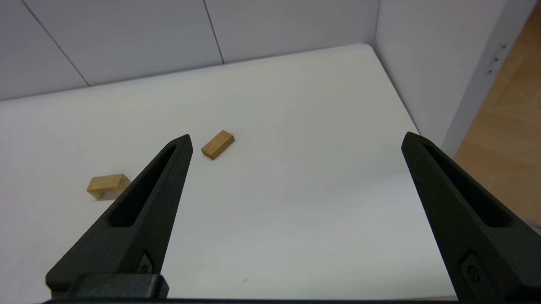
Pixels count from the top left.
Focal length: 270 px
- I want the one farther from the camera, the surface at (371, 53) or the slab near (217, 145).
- the surface at (371, 53)
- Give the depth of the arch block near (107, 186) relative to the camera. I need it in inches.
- around 18.0 inches
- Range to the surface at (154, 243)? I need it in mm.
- around 85 millimeters
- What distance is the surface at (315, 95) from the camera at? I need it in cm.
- around 57.4 centimeters
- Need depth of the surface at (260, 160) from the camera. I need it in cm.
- around 48.3 centimeters
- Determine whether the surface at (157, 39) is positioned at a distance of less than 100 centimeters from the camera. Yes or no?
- yes
